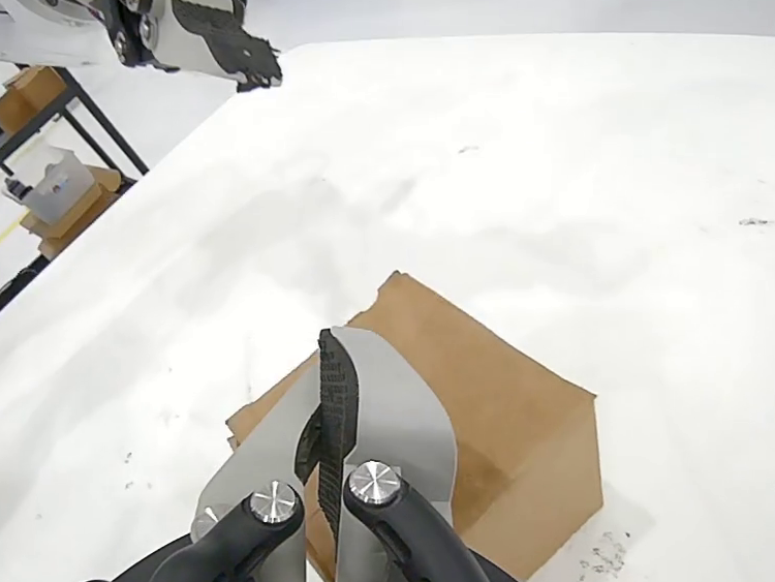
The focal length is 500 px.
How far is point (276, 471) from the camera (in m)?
0.10
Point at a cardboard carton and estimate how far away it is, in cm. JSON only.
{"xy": [527, 435], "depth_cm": 12.2}
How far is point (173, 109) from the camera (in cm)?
244.3
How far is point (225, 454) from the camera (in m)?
0.28
